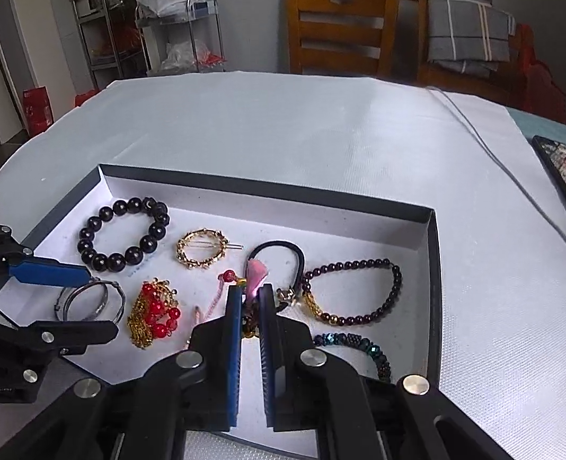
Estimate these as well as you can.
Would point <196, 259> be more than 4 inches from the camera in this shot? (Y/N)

Y

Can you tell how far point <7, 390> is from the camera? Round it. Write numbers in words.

Three inches

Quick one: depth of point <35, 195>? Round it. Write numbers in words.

Twelve inches

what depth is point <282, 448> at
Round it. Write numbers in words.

Six inches

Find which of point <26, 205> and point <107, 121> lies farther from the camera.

Point <107, 121>

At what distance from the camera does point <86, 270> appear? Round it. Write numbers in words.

Eight inches

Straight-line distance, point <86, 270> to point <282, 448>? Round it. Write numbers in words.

Seven inches

